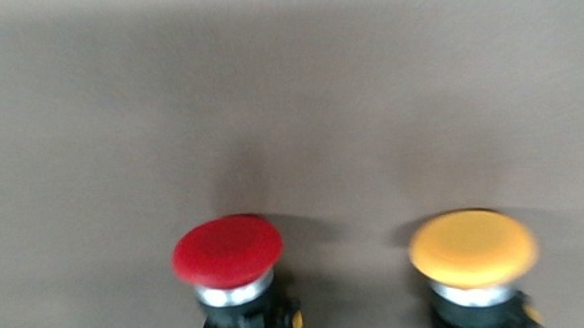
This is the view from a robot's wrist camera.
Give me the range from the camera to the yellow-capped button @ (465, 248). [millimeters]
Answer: 159 mm.
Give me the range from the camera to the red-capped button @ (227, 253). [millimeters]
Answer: 169 mm.
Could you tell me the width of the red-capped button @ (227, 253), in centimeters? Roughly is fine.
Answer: 4 cm.
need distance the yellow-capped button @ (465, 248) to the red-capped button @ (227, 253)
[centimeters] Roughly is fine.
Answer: 7 cm.
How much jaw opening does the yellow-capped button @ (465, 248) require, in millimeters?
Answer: 38 mm.
